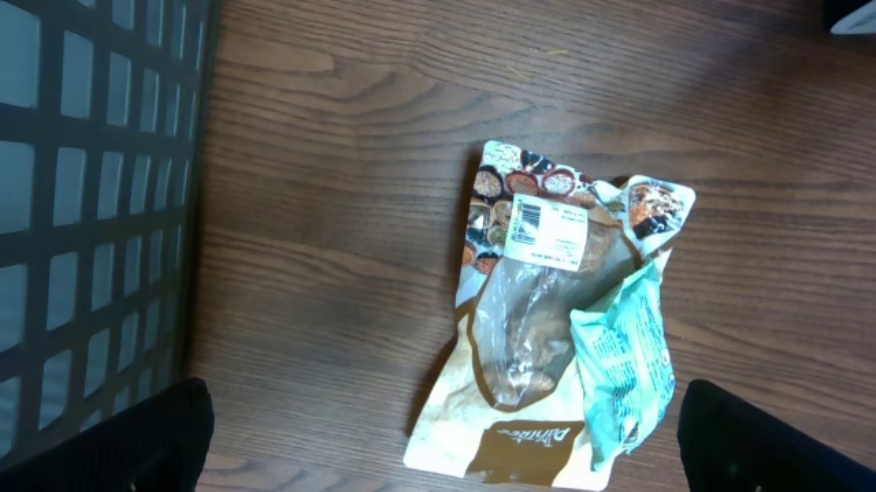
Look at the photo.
**Range to the white barcode label seen at (x=545, y=241)?
[A] 162 mm
[B] 275 mm
[C] 57 mm
[D] 96 mm**
B

**Does the white barcode label seen at (x=545, y=241) measure less than 20 mm from side to side?
[A] Yes
[B] No**
B

**Checking: how far is the packet seen at (x=552, y=394) from my camera right now?
[A] 773 mm
[B] 476 mm
[C] 293 mm
[D] 1256 mm**
C

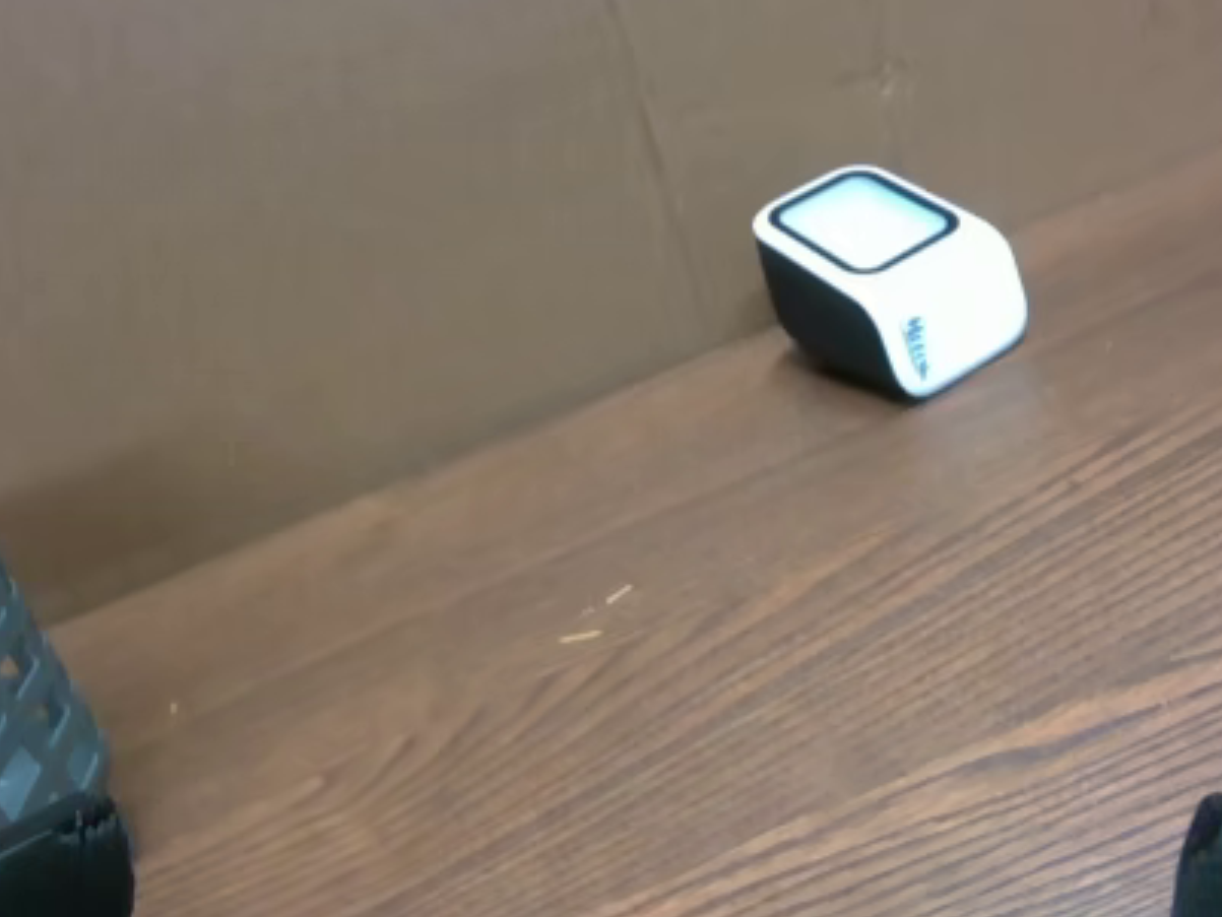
**Range to the small white barcode scanner?
[A] 485 mm
[B] 286 mm
[C] 169 mm**
A

**Does the small white barcode scanner measure less than 200 mm from side to side?
[A] No
[B] Yes**
B

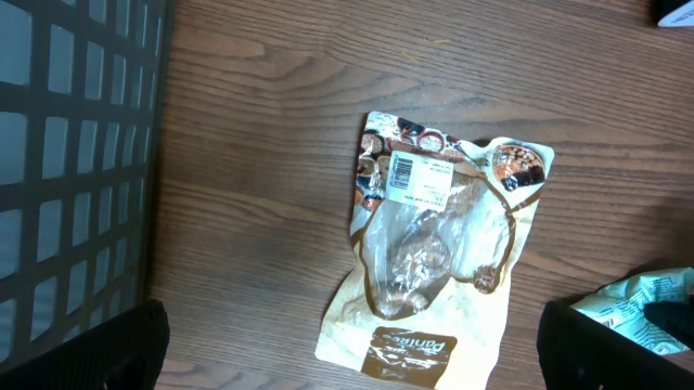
**Range to the white barcode label seen at (x=420, y=174)?
[A] 35 mm
[B] 274 mm
[C] 69 mm
[D] 138 mm**
B

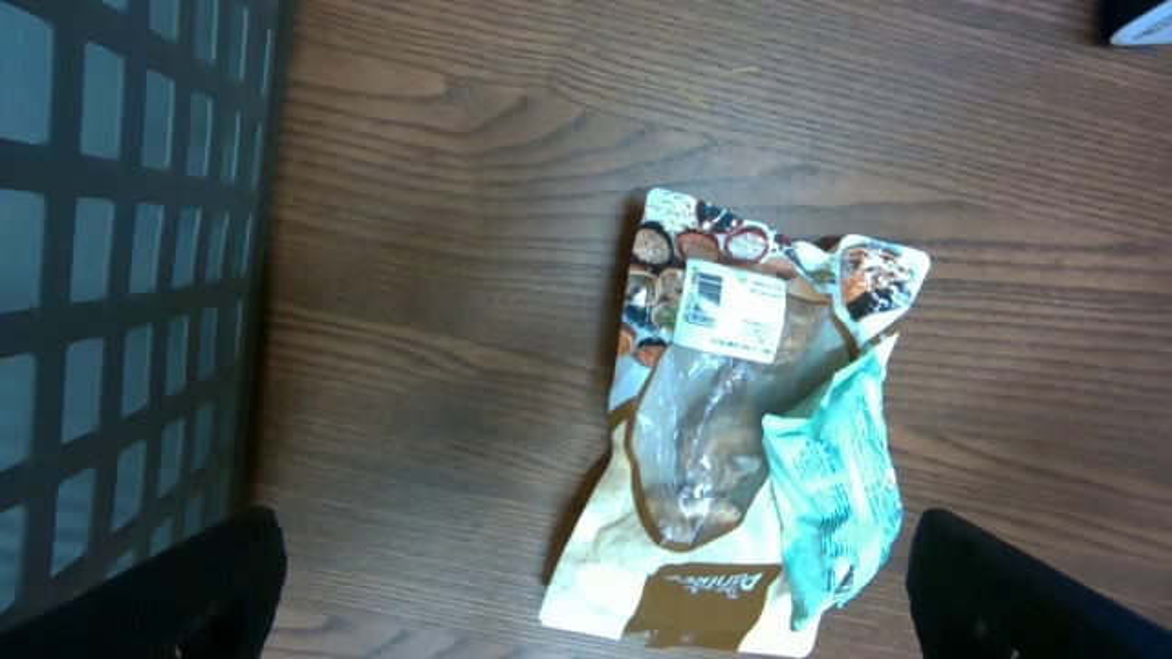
**Range to the white barcode label seen at (x=729, y=321)?
[A] 167 mm
[B] 274 mm
[C] 452 mm
[D] 101 mm**
B

